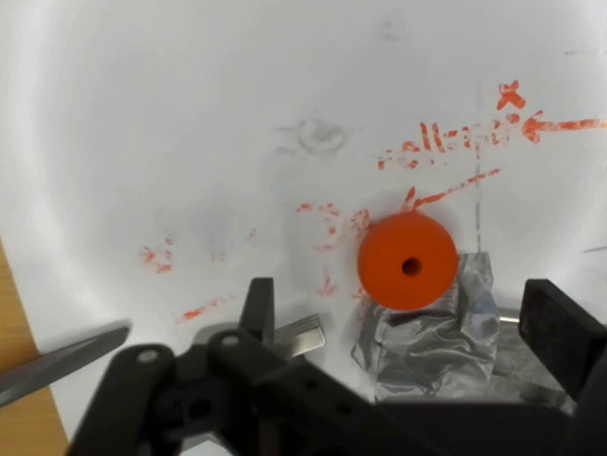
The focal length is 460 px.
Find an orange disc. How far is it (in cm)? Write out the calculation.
Pixel: (406, 254)
Endpoints: (362, 284), (451, 239)
Span in pixels = √((451 − 362)² + (284 − 239)²) = 100 px
Real span ≈ 3.7 cm
Distance from the camera = focal length × real span ÷ span in pixels = 460 × 3.7 ÷ 100 = 17.0 cm
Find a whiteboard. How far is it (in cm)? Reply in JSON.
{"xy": [201, 133], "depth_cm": 16.5}
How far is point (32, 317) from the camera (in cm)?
18.7
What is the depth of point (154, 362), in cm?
10.4
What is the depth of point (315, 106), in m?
0.163
